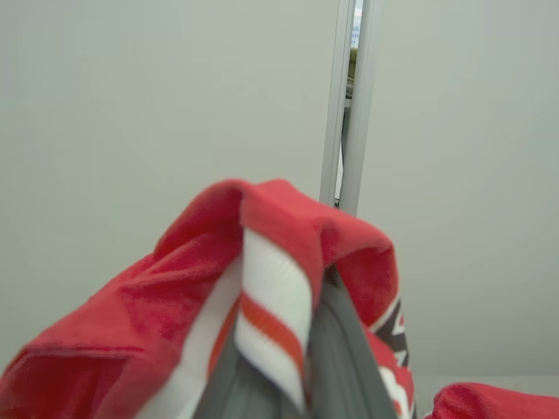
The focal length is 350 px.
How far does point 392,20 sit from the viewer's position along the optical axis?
610 millimetres

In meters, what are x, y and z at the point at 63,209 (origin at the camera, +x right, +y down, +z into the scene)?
(-0.380, 0.000, 0.623)

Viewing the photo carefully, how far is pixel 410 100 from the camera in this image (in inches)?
25.27

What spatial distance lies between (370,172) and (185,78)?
37.5 centimetres

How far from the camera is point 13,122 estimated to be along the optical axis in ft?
1.93

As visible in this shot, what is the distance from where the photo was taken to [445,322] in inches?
29.24

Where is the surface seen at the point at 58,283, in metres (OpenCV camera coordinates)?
(-0.406, 0.136, 0.645)

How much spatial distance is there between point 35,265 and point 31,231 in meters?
0.06

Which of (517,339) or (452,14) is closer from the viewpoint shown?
(452,14)

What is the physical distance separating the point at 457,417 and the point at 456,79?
0.59 meters

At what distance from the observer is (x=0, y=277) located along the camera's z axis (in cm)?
63.3

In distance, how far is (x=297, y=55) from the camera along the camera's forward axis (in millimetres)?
612

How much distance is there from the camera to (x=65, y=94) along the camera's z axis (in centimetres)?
58.9

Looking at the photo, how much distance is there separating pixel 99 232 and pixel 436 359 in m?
0.76

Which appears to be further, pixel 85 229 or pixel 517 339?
pixel 517 339

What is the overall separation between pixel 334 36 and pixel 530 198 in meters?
0.53

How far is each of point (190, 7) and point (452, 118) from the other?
51.4 centimetres

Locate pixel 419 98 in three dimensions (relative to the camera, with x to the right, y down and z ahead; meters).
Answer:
(0.264, -0.212, 0.642)

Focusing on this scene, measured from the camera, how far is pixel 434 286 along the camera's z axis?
0.72 meters

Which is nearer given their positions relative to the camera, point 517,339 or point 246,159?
point 246,159

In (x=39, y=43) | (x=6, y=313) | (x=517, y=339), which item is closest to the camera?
(x=39, y=43)

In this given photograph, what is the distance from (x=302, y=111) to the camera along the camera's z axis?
2.069 ft

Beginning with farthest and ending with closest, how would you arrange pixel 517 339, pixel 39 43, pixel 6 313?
1. pixel 517 339
2. pixel 6 313
3. pixel 39 43
